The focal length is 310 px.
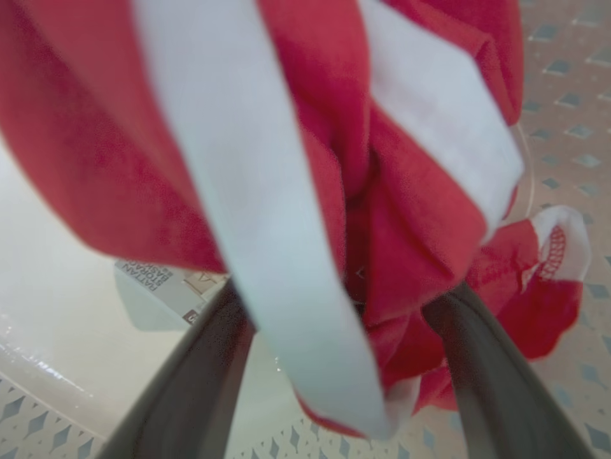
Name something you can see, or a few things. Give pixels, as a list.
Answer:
- label sticker (160, 287)

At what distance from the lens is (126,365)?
0.164 metres

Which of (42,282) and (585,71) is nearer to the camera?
(585,71)

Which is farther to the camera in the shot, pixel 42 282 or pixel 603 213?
pixel 42 282

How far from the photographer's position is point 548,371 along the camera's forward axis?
110 millimetres

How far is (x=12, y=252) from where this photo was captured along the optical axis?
138 millimetres

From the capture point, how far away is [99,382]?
0.531ft

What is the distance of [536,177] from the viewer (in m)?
0.125

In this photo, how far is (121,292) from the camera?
0.150 metres

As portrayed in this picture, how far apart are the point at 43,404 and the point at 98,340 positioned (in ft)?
0.113

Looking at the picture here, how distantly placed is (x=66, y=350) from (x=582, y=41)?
0.238 metres

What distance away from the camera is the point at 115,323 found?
0.156m

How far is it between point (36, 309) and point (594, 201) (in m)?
0.239

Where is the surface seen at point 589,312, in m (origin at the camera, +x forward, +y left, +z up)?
(0.106, -0.108, -0.032)

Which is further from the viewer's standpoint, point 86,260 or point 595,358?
point 86,260

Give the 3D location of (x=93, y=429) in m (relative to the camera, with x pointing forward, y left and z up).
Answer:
(0.157, 0.102, -0.096)

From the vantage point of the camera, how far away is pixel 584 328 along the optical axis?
106mm

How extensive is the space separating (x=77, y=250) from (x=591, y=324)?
210 mm
